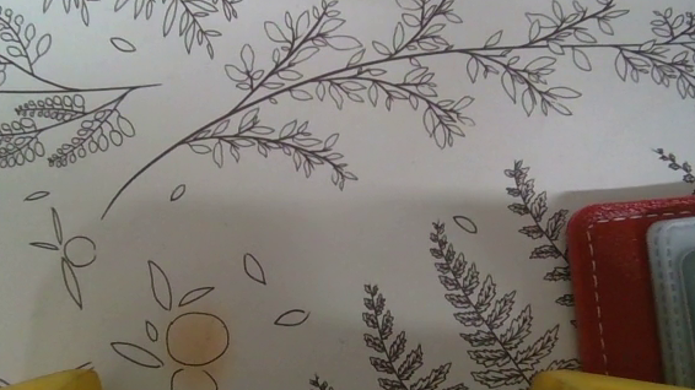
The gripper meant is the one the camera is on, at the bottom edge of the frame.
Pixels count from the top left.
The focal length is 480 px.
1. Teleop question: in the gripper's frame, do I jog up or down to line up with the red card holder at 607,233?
Up.
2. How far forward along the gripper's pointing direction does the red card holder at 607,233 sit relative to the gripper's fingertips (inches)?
0.3 inches.
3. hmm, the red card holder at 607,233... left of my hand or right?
Right.
